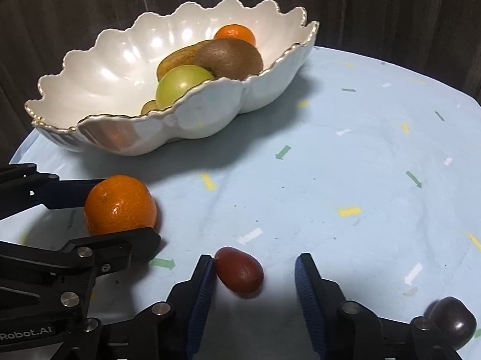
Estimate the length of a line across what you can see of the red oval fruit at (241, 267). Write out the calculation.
Real span ≈ 2.0 cm
Opposite edges: (224, 285), (253, 257)
Span in pixels = √((253 − 224)² + (285 − 257)²) = 40 px
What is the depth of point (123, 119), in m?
0.11
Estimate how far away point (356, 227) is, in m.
0.14
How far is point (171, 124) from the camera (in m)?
0.13
